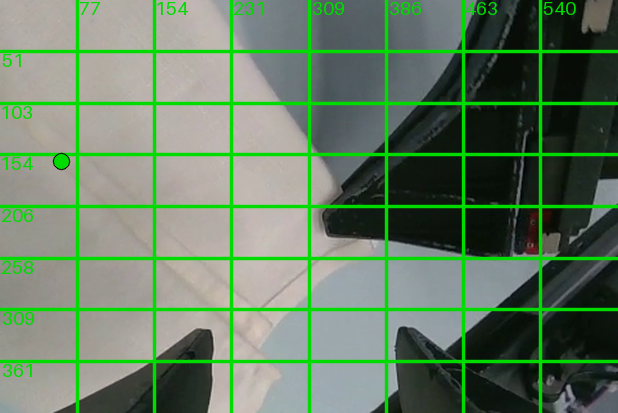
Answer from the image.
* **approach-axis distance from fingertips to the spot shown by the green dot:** 7 centimetres
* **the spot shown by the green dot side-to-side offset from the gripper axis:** left 9 centimetres
